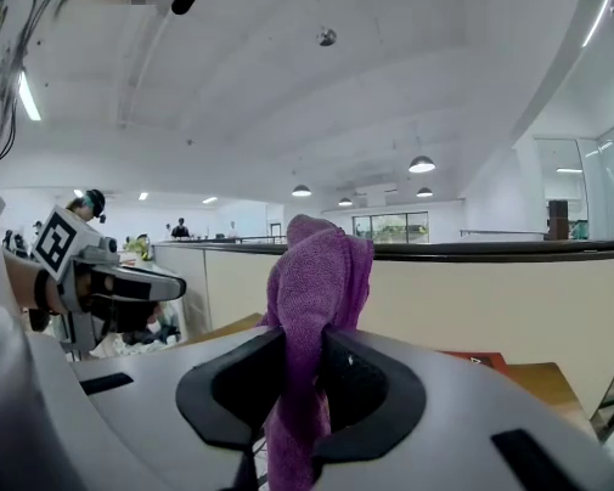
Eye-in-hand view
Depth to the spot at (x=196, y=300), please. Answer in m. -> It's 1.19 m away.
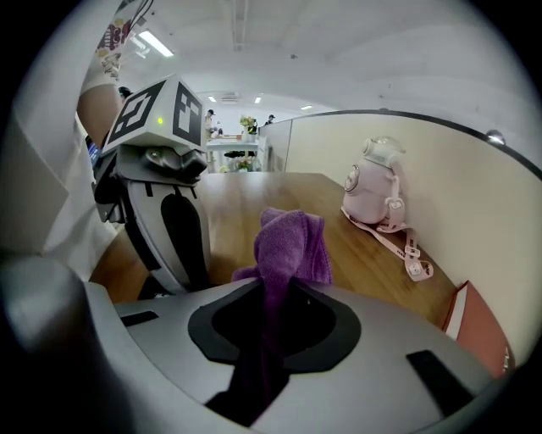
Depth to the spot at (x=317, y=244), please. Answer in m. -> It's 0.12 m away.
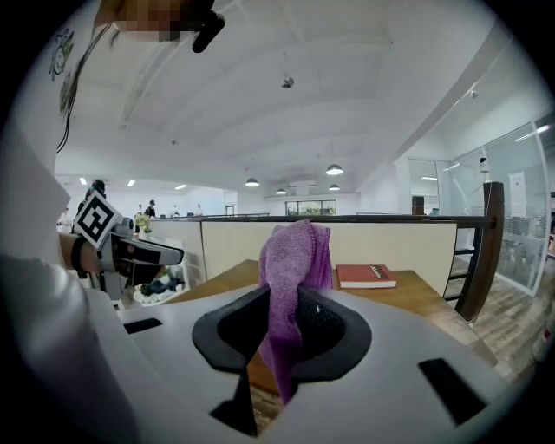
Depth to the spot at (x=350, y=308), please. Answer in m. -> It's 0.06 m away.
